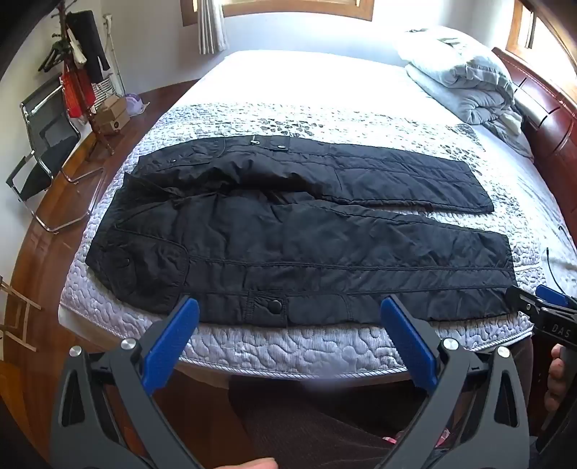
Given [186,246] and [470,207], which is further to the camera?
[470,207]

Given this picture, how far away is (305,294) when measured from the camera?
304 millimetres

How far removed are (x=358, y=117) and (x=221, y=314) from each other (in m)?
0.688

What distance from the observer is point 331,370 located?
263 millimetres

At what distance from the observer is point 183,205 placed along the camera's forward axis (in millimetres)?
342

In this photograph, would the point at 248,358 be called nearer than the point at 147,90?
Yes

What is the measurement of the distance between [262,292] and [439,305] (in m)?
0.286

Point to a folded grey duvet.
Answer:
[461,75]

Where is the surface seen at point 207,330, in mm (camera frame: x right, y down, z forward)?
(-119, 134, 287)

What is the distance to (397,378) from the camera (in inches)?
10.31

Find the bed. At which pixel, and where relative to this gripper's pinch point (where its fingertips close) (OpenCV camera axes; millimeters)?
(288, 346), offset (-2, 114, 149)

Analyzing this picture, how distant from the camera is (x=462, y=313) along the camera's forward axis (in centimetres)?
28.4

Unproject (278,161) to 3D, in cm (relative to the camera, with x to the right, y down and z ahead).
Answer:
(-2.2, -14.8, 41.1)

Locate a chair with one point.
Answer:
[43,144]

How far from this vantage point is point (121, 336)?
0.268 metres

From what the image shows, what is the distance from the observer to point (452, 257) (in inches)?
13.27

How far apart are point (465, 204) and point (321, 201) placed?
372mm

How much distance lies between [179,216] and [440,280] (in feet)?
1.489

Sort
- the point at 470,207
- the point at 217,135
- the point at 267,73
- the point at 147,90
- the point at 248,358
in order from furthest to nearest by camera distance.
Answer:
the point at 147,90 → the point at 267,73 → the point at 217,135 → the point at 470,207 → the point at 248,358

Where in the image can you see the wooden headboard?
(551,119)

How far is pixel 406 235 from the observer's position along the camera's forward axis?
1.165 ft
